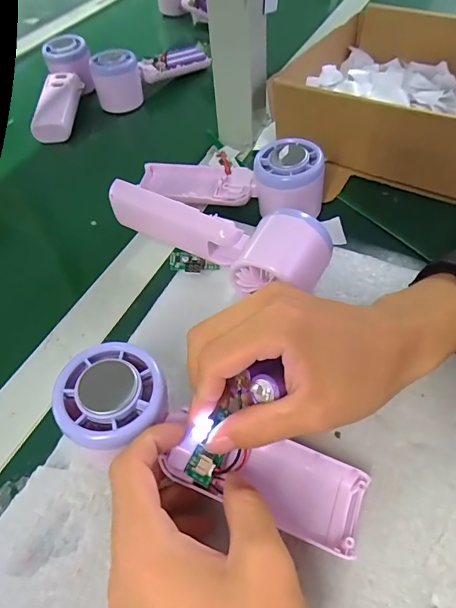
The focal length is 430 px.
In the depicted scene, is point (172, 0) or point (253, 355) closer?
point (253, 355)

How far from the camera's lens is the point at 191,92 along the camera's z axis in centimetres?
57.4

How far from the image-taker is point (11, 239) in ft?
2.63

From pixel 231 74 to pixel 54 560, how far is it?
1.331 ft

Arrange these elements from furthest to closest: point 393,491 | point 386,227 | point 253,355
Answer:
1. point 386,227
2. point 393,491
3. point 253,355

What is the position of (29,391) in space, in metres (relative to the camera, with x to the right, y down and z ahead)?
(-0.134, 0.059, 0.289)

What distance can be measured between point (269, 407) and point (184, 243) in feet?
0.52

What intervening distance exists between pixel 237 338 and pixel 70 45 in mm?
517

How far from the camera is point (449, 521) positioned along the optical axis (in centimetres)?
21.9

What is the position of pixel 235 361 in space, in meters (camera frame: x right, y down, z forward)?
(0.003, 0.027, 0.201)

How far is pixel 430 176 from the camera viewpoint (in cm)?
36.8

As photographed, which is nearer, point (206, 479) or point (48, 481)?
point (206, 479)

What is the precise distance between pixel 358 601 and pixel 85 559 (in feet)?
0.45

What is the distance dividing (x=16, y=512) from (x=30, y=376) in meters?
0.09

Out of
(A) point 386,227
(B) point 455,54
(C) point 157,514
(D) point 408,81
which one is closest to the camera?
(C) point 157,514

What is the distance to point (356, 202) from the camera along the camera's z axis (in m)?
0.39

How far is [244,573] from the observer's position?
154 millimetres

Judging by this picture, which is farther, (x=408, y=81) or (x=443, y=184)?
(x=408, y=81)

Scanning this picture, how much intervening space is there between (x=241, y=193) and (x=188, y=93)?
285mm

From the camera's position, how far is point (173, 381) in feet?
0.91

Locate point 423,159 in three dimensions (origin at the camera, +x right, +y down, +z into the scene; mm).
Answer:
(162, -119, 356)

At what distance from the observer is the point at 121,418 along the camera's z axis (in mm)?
211

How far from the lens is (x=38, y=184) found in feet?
2.39
